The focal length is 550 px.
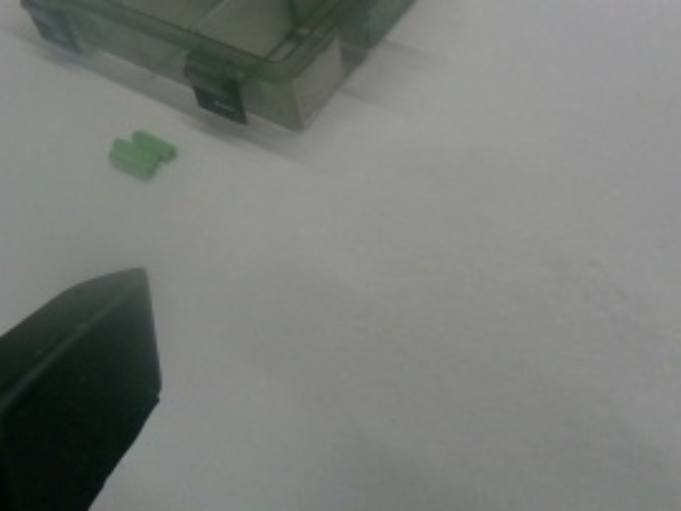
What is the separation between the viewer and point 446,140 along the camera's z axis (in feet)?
0.809

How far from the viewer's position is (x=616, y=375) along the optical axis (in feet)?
0.600

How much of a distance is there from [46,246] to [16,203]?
0.033 m

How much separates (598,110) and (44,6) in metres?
0.276

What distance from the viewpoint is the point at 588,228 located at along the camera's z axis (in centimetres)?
21.4

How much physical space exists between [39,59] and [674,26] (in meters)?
0.338

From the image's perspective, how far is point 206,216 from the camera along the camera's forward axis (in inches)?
9.51

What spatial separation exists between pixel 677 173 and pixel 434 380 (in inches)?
5.39

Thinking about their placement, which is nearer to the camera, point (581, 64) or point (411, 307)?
point (411, 307)

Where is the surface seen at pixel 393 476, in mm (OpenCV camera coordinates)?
(17, 72, 176)

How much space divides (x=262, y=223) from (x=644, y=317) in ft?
0.504

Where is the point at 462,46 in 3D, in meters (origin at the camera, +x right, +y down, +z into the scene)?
(0.062, -0.106, 0.277)

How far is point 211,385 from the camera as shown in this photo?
201 millimetres

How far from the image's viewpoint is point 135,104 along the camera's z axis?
0.936 feet

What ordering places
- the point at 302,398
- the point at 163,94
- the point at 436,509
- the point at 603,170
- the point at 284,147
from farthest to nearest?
the point at 163,94 → the point at 284,147 → the point at 603,170 → the point at 302,398 → the point at 436,509

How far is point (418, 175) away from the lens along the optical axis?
238mm

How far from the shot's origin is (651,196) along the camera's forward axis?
0.218m

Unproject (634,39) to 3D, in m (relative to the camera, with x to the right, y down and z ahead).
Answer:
(0.146, -0.107, 0.265)

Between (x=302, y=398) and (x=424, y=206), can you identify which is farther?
(x=424, y=206)

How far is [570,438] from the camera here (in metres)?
0.175

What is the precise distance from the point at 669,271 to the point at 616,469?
0.078 metres

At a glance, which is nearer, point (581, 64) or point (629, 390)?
point (629, 390)

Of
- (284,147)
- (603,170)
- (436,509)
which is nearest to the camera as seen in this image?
(436,509)
